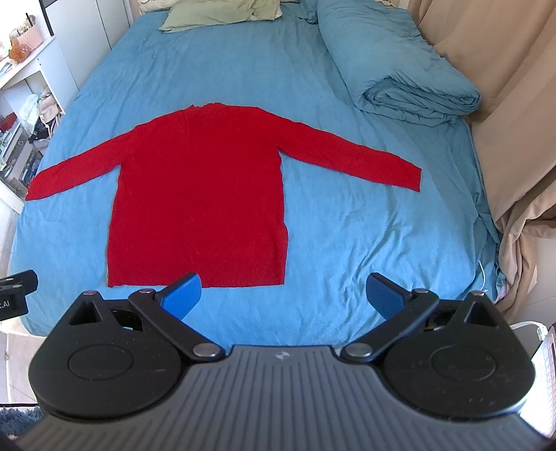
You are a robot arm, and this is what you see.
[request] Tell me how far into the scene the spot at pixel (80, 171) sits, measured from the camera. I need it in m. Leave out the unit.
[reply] 0.597
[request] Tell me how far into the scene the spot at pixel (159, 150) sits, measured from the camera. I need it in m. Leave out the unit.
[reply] 0.633
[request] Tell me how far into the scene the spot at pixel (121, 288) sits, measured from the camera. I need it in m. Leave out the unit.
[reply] 0.466
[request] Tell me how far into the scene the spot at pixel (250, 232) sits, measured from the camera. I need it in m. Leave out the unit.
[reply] 0.532
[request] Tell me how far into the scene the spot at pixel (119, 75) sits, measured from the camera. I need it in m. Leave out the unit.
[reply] 0.832
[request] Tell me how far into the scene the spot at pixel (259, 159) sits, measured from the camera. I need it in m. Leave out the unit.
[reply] 0.621
